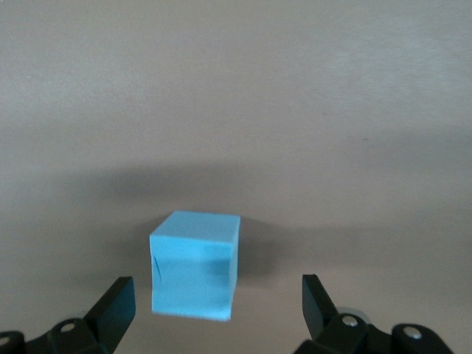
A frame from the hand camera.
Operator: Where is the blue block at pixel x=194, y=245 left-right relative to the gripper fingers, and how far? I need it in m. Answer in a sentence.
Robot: It's 0.018 meters left.
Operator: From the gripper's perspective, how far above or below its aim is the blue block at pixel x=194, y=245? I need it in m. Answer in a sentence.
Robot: You need 0.013 meters up.
